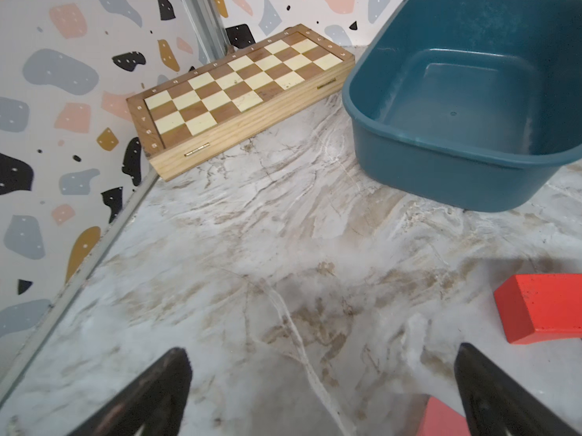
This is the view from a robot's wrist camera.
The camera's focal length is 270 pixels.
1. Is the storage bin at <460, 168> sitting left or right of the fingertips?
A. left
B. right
B
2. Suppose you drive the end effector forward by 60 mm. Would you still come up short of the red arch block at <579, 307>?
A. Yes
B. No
B
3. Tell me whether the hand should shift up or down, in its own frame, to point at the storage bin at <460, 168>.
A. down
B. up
B
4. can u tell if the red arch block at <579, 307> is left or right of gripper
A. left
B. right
B
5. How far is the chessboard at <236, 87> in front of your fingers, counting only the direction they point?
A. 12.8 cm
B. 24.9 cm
B
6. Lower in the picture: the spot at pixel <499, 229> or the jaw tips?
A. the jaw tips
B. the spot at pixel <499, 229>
A
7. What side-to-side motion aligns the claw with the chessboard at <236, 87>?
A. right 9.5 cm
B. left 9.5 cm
B
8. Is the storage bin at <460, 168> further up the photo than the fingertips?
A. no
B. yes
B
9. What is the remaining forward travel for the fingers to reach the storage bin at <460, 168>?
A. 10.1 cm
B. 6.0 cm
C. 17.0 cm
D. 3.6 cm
A
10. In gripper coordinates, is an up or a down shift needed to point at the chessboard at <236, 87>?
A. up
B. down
A
